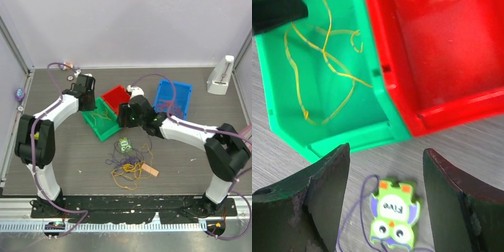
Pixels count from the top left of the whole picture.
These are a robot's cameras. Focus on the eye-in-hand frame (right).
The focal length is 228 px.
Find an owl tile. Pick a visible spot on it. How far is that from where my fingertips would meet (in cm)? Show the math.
Where the fingertips would meet: pixel (384, 152), depth ≈ 14.9 cm
Owl tile: pixel (392, 213), depth ≈ 23.6 cm
Ahead = object depth - fingertip depth = 23.6 - 14.9 = 8.7 cm
Right of the fingertips ≈ 0.6 cm
Down from the fingertips ≈ 7.3 cm
Distance = sqrt(ahead^2 + right^2 + down^2) = sqrt(8.7^2 + 0.6^2 + 7.3^2) = 11.4 cm
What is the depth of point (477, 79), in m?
0.23
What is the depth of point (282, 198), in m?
0.06
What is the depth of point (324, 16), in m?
0.27
